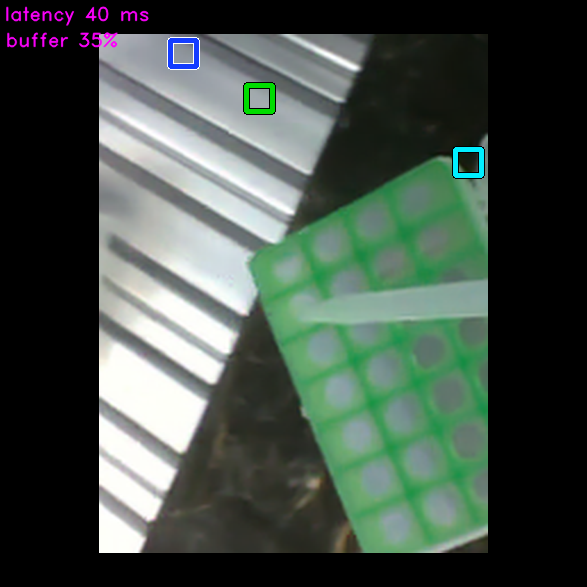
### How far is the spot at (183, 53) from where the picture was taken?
552 mm or so.

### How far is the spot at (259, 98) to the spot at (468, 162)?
About 117 mm.

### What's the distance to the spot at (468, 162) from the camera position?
Maybe 488 mm.

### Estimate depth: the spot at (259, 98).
Roughly 532 mm.

